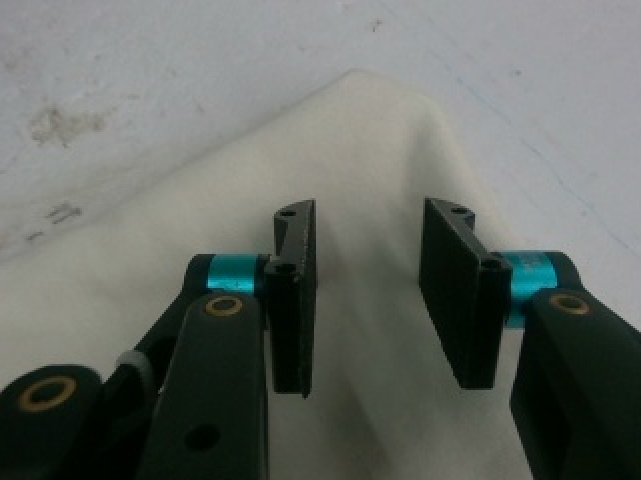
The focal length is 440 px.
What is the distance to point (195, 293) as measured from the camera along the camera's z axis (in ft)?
0.253

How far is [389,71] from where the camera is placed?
0.154m

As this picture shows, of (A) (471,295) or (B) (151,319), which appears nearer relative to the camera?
(A) (471,295)

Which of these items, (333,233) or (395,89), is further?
(395,89)

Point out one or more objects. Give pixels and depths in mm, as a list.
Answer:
- cloth [103,321]: 98 mm

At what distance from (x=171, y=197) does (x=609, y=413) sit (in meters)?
0.106

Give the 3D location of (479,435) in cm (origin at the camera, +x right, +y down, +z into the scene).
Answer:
(4.0, 4.9, 10.9)

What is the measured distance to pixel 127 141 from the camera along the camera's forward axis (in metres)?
0.133

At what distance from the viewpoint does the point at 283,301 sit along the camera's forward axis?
74 millimetres

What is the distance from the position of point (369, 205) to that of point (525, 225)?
5.2 cm

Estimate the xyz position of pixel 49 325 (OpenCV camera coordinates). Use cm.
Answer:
(-6.0, 1.9, 9.6)

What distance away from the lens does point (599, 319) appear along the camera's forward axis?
6.6 centimetres

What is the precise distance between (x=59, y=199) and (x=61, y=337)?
47 mm

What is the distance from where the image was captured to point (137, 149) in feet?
0.435

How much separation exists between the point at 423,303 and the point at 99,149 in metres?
0.105

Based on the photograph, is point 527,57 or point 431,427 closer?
point 431,427

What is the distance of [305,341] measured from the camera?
0.078 metres

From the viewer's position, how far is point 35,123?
0.134 metres
